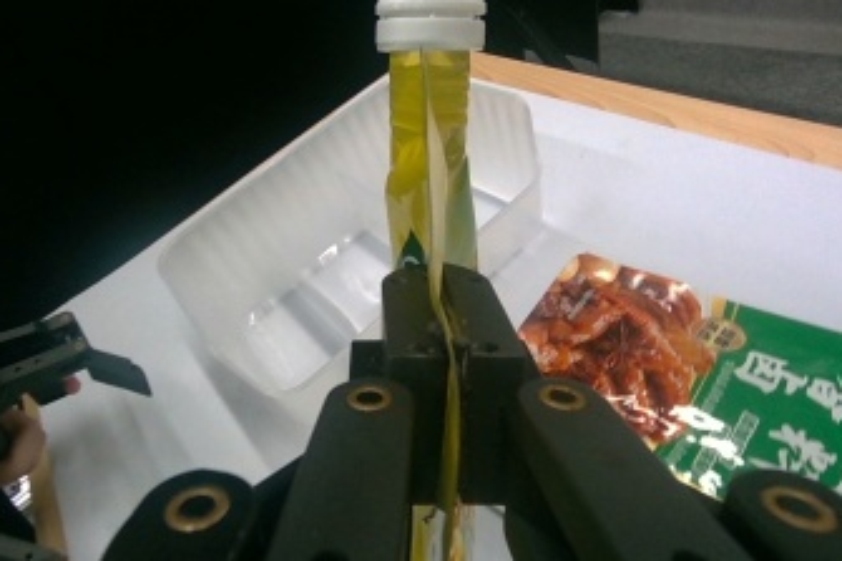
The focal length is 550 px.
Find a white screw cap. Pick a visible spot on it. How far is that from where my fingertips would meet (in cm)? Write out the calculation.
Where the fingertips would meet: at (426, 310), depth ≈ 11.2 cm
White screw cap: at (431, 13), depth ≈ 10.0 cm
Forward = object depth - fingertip depth = 10.0 - 11.2 = -1.2 cm
Right of the fingertips ≈ 0.0 cm
Down from the fingertips ≈ -5.5 cm
Total distance = sqrt(forward^2 + right^2 + down^2) = sqrt((-1.2)^2 + 0.0^2 + (-5.5)^2) = 5.6 cm
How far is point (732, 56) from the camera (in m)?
1.460
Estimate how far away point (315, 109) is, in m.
1.395
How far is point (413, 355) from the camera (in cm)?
7.9
